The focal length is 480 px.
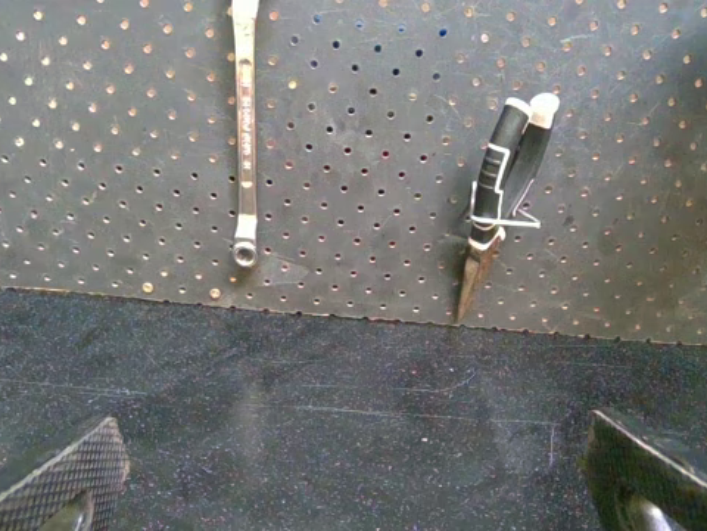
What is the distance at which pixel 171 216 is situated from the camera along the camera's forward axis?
0.343m

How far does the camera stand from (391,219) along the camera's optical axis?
1.131 feet

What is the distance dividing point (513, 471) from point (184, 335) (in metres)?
0.235

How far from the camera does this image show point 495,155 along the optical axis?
0.296m

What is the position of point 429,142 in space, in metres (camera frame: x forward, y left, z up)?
(0.320, -0.051, 0.082)

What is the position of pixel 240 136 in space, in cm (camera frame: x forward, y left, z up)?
(31.3, 7.5, 8.5)

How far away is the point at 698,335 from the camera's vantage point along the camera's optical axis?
1.264 feet

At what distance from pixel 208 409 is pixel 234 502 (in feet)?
0.215

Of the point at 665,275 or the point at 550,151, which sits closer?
the point at 550,151

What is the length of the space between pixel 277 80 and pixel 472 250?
0.174m

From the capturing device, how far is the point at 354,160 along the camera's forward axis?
0.325 metres

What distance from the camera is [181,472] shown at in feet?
0.818

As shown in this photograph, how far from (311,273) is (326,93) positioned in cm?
13.1

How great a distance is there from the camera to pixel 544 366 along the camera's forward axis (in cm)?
35.5

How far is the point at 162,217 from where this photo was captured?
34.4 cm

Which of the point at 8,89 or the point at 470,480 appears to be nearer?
the point at 470,480

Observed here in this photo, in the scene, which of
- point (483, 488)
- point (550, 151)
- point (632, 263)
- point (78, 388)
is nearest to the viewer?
point (483, 488)

